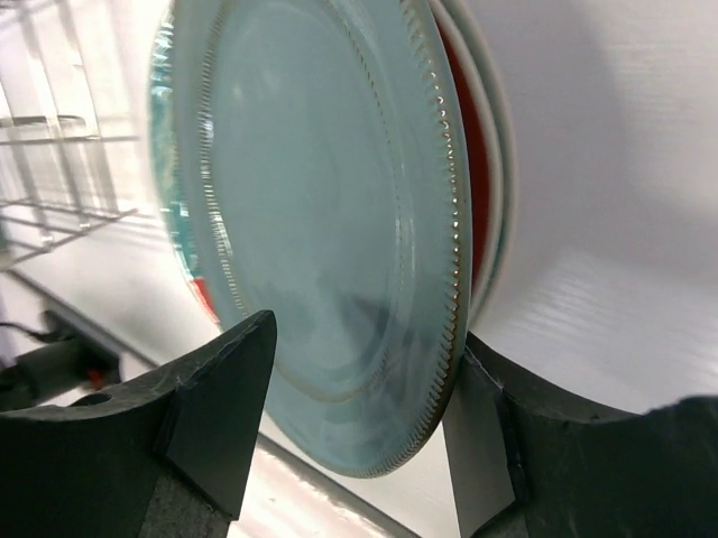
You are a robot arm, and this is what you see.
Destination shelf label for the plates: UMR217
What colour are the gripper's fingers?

Black.

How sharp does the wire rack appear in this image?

Somewhat blurry and out of focus.

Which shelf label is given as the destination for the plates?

The plates should go to the shelf labelled UMR217.

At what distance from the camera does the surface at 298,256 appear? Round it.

The depth of the surface at 298,256 is 20 cm.

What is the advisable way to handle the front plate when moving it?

Grip its rim firmly but gently.

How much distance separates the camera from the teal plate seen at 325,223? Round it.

The distance between the camera and the teal plate seen at 325,223 comes out to 18 cm.

